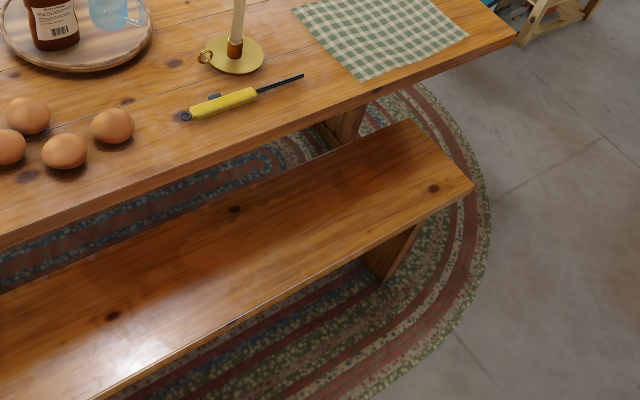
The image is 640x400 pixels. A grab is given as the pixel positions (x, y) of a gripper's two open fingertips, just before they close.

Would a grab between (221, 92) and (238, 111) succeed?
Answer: Yes

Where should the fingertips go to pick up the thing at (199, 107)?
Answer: [[236, 89], [242, 112]]

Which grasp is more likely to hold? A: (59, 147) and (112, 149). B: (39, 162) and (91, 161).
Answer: B

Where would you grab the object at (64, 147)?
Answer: [[36, 163], [94, 153]]

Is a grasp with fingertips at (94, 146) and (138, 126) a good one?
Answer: Yes

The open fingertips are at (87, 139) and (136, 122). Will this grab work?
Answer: Yes

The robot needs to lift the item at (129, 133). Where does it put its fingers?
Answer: [[85, 133], [140, 129]]

